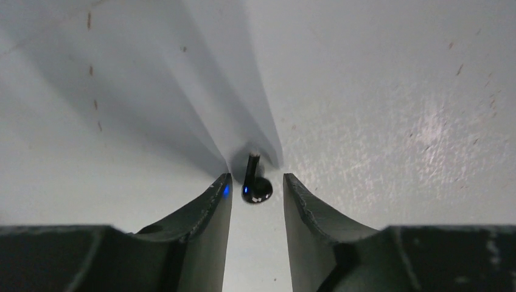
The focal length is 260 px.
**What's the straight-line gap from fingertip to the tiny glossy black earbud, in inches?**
0.2 inches

